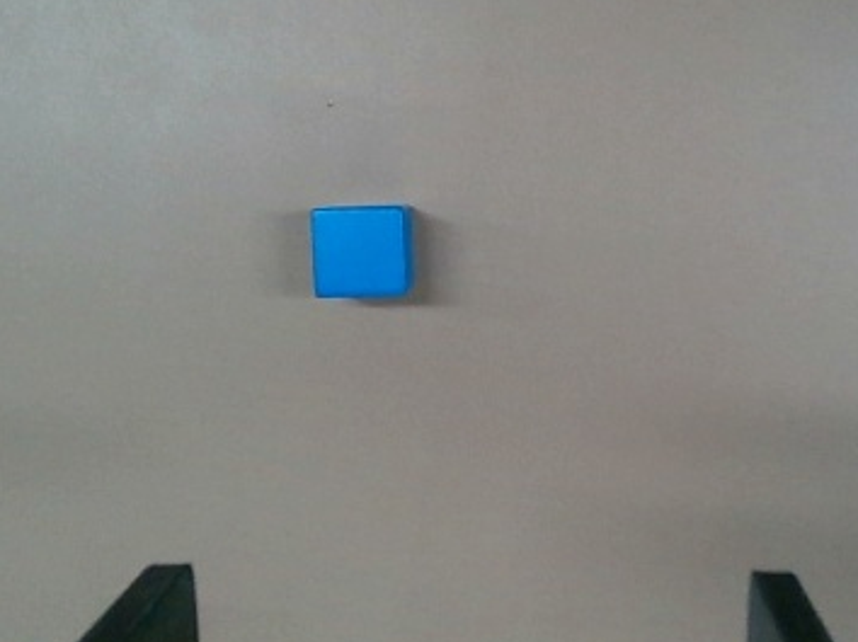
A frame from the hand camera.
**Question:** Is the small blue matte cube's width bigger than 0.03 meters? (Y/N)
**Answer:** Y

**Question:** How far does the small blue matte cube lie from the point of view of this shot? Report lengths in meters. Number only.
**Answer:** 0.508

